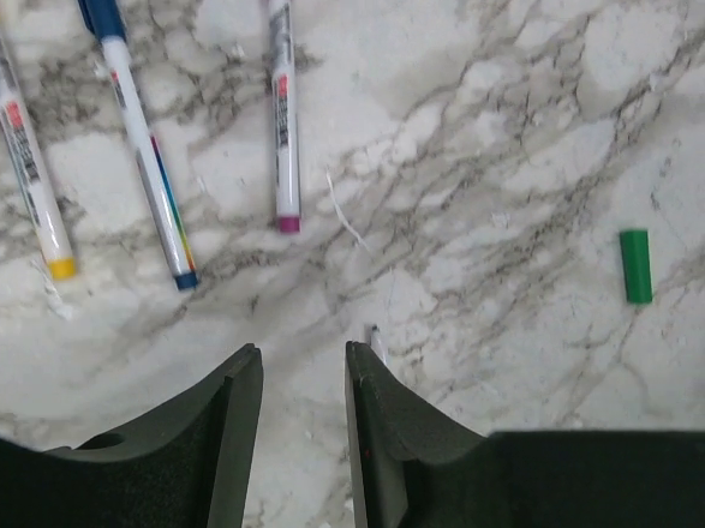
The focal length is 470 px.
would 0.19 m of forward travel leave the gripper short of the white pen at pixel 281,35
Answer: nope
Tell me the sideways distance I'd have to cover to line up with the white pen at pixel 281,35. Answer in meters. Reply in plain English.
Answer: 0.010 m left, approximately.
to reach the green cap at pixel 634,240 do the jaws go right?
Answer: yep
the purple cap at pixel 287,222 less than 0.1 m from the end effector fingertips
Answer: yep
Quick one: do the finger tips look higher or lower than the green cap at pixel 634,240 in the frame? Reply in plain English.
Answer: In the frame, the finger tips appear lower than the green cap at pixel 634,240.
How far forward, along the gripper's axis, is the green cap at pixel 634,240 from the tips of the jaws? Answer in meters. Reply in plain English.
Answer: Roughly 0.098 m ahead of the tips.
